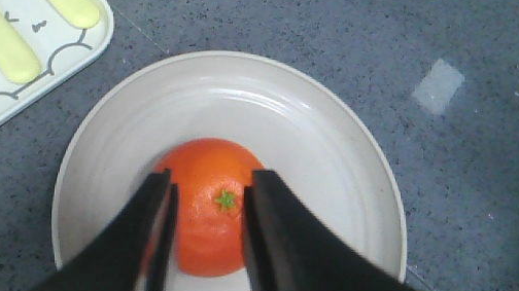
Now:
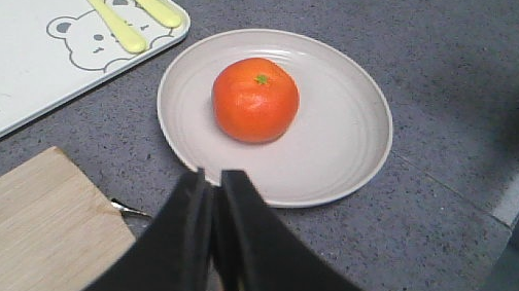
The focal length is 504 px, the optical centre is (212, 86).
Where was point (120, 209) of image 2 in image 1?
out of view
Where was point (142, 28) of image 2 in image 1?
[35, 27]
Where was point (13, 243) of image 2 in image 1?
out of view
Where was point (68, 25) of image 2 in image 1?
out of view
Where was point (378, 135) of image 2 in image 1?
[382, 244]
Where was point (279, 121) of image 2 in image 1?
hidden
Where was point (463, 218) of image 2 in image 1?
out of view
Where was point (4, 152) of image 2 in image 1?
out of view
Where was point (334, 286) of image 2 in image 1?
on the gripper
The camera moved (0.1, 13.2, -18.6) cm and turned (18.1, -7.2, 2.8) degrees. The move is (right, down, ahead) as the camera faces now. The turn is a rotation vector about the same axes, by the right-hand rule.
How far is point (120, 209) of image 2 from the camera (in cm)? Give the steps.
Same point in image 1: out of view, so can't triangulate
Estimated depth ≈ 36.4 cm
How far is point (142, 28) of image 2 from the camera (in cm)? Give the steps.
Same point in image 1: (35, 27)
Lens distortion: small
Without the rotation = (35, 27) rotated by (-18.1, 7.2, -2.8) degrees = (103, 194)
Disparity in y = 194 - 28 = 166 px
Pixels from centre = 194 - 86 = 108 px
Depth = (focal length * move down - pixels from centre * move ahead) / disparity = (504 * 13.2 - 108 * (-18.6)) / 166 = (6652.8 - (-2008.8)) / 166 = 8661.6 / 166 = 52.2 cm
